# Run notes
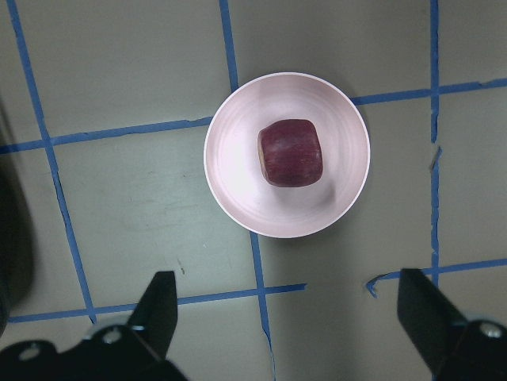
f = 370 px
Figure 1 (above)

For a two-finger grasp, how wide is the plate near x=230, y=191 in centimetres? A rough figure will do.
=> 19 cm or so.
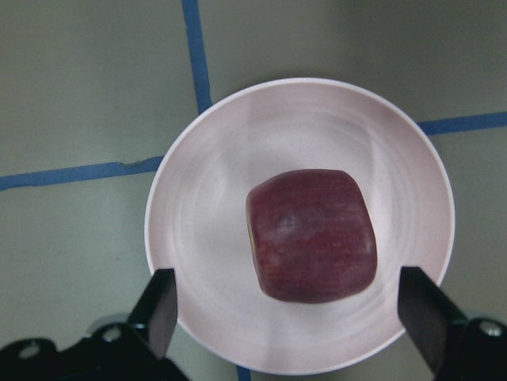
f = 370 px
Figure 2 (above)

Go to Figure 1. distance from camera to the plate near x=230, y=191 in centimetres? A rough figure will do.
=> Close to 45 cm.
